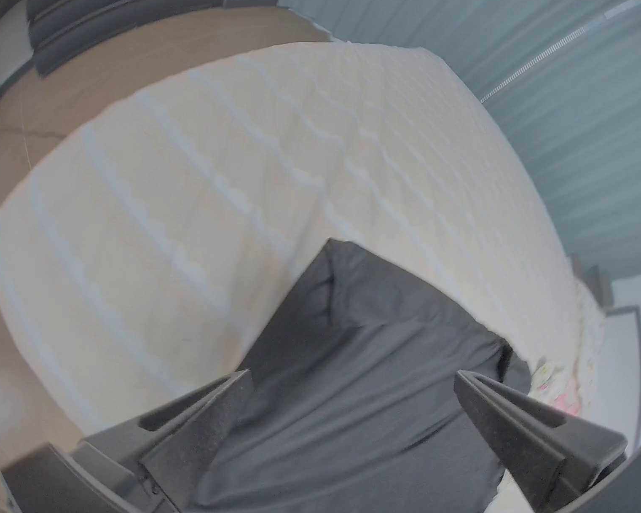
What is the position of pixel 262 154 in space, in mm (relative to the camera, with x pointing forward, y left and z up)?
(229, 65, 111)

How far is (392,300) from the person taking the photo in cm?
22.9

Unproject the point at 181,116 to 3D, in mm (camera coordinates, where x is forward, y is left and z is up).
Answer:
(200, 156, 154)

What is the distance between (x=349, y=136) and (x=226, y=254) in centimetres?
22.9

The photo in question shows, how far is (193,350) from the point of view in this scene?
6.14 inches

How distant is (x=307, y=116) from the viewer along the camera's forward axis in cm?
27.0

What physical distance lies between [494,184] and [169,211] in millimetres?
692

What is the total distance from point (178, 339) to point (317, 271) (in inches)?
5.28

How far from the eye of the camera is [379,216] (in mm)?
264

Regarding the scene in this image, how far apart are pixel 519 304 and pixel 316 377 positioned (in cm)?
50.3

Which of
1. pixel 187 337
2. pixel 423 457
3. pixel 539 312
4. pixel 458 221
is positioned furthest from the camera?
pixel 539 312

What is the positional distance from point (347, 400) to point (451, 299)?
0.195 metres

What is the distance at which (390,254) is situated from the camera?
0.253m

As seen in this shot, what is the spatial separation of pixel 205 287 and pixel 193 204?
7.7 cm

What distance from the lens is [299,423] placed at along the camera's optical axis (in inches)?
6.40

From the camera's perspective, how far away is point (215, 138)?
8.33 inches

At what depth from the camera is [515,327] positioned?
344 mm

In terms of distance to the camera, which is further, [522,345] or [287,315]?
[522,345]

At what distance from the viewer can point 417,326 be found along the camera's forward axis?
0.233 m

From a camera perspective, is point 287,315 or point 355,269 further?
point 355,269

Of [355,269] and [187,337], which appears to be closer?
[187,337]

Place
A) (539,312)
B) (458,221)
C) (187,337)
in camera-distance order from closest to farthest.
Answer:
(187,337), (458,221), (539,312)

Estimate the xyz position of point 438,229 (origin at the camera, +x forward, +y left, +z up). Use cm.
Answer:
(30.4, -17.8, 4.3)
